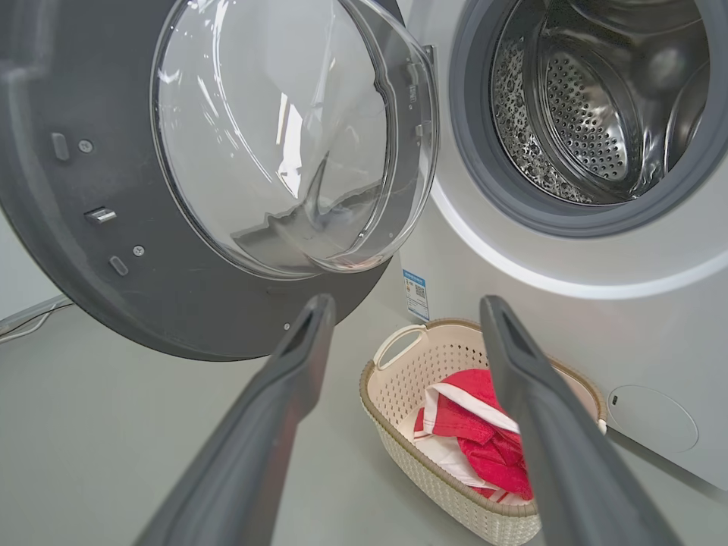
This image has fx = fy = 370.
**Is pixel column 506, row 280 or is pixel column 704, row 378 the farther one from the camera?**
pixel column 506, row 280

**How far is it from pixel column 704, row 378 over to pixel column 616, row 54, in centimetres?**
52.8

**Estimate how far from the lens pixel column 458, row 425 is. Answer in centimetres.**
47.6

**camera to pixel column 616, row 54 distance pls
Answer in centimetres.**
58.8

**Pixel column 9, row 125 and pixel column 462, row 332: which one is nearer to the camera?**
pixel column 9, row 125

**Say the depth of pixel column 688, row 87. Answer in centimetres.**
53.9

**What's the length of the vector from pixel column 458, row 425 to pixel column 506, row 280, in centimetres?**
21.0

